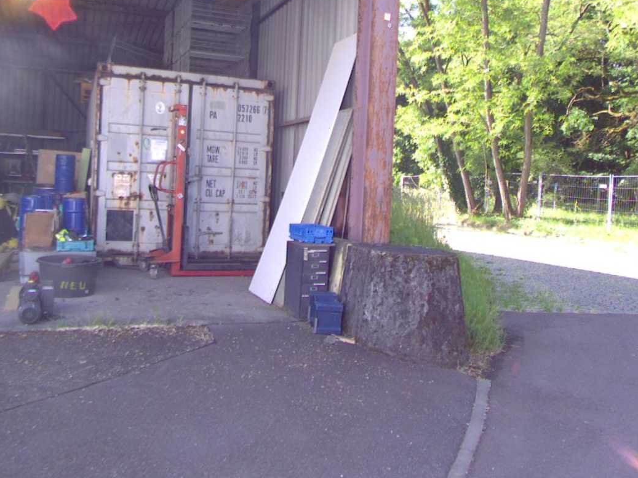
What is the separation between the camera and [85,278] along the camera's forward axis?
609 centimetres

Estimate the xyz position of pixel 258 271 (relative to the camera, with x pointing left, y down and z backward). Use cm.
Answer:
(70, 35, -697)

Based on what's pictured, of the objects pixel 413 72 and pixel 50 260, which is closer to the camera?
pixel 50 260

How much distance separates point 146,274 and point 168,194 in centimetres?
102

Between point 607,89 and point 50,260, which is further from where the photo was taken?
point 607,89

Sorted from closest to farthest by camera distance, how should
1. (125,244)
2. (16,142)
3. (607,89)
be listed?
(125,244) < (16,142) < (607,89)

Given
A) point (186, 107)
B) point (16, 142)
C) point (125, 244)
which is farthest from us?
point (16, 142)

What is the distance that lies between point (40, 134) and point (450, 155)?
16.9 meters

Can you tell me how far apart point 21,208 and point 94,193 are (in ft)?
3.07

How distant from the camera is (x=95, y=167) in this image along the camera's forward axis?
7.66 m

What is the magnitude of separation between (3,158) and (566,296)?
14791 millimetres

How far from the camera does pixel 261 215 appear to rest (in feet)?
28.6

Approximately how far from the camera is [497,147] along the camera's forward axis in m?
22.9

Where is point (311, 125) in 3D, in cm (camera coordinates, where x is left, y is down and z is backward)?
(9, -127, -702)

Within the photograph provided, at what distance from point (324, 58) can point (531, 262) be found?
6.98 m

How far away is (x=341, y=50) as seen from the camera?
272 inches

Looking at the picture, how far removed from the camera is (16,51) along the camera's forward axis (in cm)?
1560

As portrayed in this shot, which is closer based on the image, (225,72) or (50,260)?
(50,260)

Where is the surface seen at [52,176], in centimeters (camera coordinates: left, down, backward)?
(407, -91, -907)

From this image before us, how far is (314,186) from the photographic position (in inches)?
253

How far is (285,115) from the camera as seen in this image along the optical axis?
8.90 meters

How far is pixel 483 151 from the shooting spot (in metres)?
24.9

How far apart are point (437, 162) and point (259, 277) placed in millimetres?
23233
